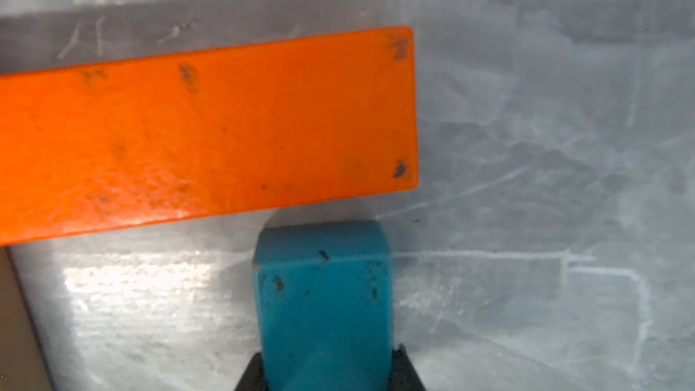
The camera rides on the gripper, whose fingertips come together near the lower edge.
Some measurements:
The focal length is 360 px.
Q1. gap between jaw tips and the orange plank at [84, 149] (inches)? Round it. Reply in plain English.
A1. The straight-line distance between the gripper tips and the orange plank at [84, 149] is 3in.

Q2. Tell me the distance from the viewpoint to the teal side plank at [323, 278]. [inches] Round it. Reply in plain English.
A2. The estimated depth of the teal side plank at [323, 278] from the camera is 3in.

